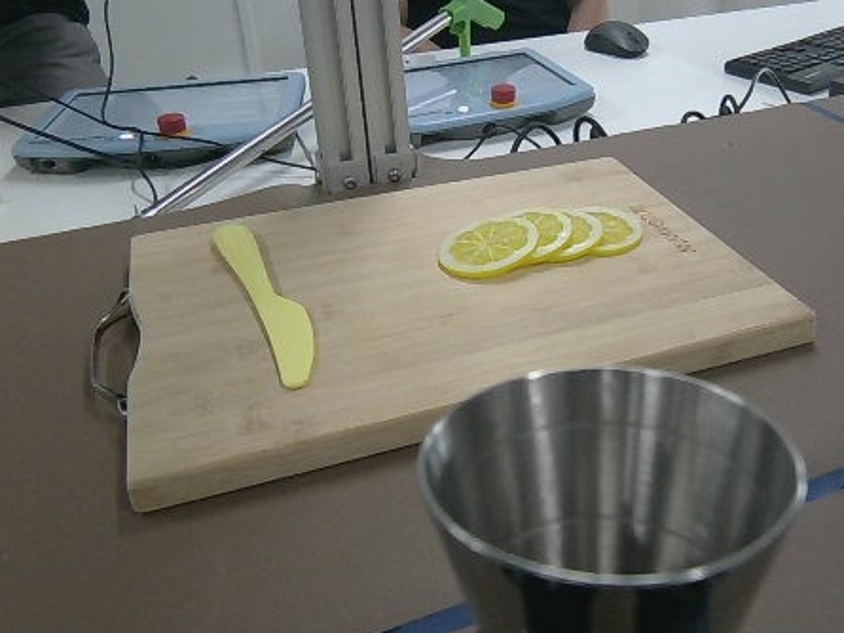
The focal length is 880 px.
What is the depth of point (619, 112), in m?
1.08
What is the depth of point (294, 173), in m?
0.93
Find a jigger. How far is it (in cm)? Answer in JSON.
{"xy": [611, 506], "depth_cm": 14.2}
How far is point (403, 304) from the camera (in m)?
0.46
